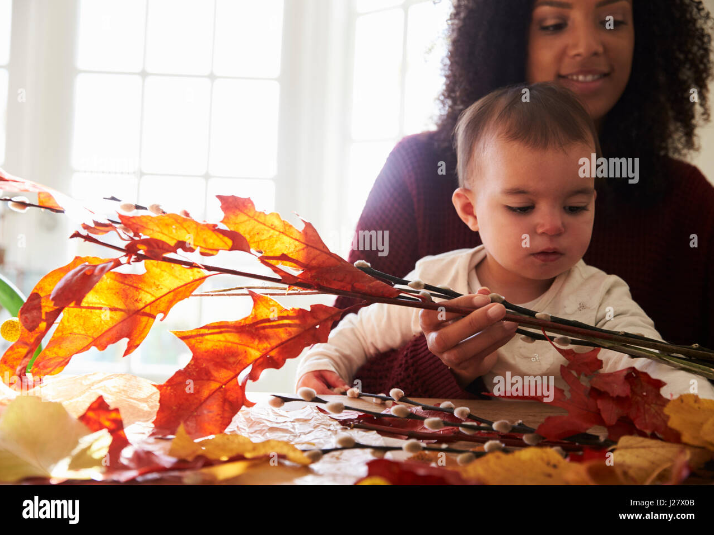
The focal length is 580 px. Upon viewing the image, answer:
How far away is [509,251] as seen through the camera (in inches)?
22.5

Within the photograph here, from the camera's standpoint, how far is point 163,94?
174 centimetres

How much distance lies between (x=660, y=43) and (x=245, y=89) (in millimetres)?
1177

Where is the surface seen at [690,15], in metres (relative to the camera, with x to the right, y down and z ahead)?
(0.55, -0.41, 0.95)

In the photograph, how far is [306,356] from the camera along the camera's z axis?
25.6 inches

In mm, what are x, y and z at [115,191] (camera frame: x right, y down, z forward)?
(-718, -227, 1720)

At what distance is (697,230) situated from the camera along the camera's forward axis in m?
0.89

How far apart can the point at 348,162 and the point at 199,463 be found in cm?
155

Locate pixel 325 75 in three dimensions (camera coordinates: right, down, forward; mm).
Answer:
(-95, -569, 1717)

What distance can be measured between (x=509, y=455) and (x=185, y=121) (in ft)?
5.60

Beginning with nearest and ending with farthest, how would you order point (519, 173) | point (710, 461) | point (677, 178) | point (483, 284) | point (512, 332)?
point (710, 461) → point (512, 332) → point (519, 173) → point (483, 284) → point (677, 178)

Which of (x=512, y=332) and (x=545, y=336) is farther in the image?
(x=512, y=332)

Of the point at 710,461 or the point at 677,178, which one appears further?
the point at 677,178

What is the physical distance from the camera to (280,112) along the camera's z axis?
5.66 feet

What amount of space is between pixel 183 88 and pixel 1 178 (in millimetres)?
1566

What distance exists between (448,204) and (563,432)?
670 mm

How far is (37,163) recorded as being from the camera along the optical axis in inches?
67.1

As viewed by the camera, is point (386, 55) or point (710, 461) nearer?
point (710, 461)

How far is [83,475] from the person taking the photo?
25 cm

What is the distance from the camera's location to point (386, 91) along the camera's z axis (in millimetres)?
1681

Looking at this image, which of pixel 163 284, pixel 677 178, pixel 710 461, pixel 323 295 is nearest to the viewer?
pixel 710 461

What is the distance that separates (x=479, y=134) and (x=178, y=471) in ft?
1.68
